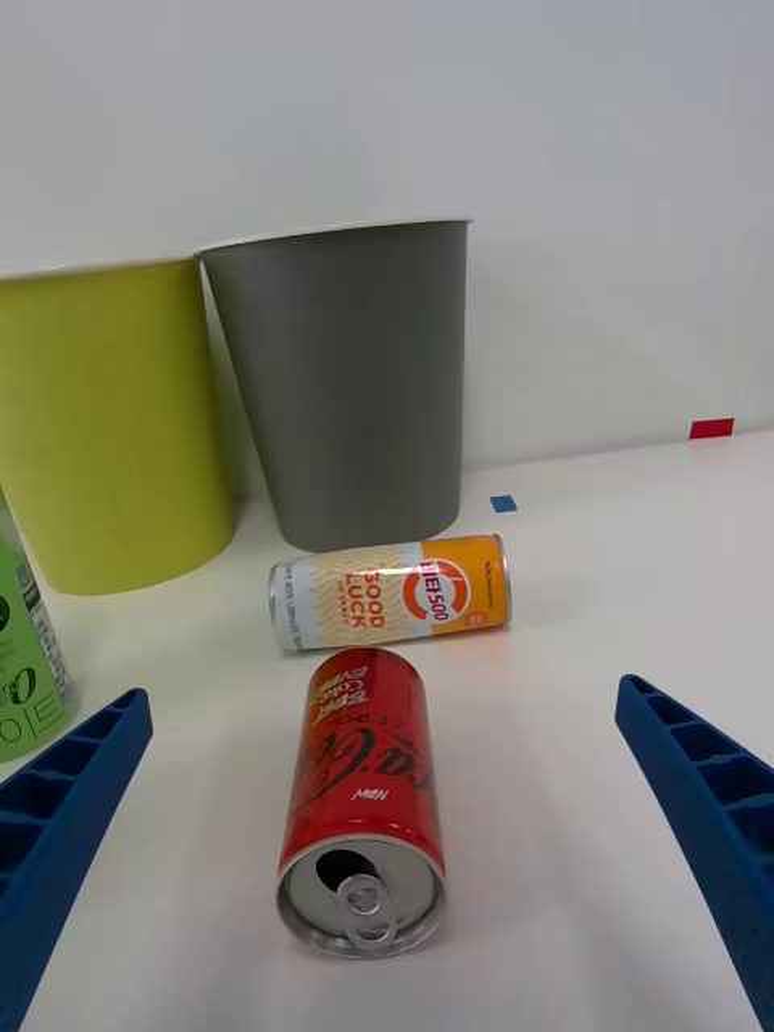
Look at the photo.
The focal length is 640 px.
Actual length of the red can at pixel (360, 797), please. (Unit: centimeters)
10.9 centimeters

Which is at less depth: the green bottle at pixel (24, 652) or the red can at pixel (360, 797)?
the red can

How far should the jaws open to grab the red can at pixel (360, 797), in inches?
1.9 inches

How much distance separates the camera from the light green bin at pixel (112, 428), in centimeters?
43.1 centimeters

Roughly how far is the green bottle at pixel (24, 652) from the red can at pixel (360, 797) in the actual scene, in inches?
8.0 inches

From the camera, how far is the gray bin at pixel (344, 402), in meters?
0.438 meters

